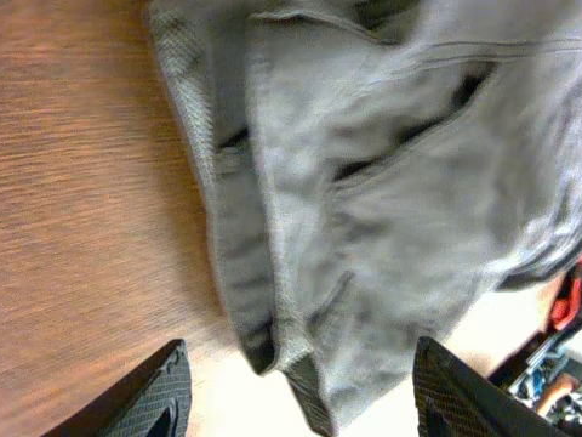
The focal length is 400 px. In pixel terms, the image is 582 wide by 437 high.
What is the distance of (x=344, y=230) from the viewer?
8.63 inches

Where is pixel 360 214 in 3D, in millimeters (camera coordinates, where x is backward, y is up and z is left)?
(-222, 2, -40)

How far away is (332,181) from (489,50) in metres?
0.14

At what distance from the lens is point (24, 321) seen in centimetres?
13.9

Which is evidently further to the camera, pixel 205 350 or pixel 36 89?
pixel 205 350

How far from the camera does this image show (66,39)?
11.5cm

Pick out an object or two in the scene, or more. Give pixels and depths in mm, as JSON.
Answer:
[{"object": "shorts", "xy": [401, 182], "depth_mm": 233}]

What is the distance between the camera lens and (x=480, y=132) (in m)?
0.27

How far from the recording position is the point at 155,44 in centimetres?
12.9

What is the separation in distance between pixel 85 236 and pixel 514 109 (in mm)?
289

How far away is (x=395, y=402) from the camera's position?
37.1 centimetres

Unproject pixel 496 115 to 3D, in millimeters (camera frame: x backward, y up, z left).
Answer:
(-271, 72, -145)

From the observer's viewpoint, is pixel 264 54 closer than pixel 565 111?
Yes

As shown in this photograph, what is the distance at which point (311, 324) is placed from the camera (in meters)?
0.22

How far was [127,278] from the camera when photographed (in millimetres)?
156

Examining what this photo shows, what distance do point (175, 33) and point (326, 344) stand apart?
0.603 ft

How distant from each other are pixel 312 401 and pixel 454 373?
0.643ft
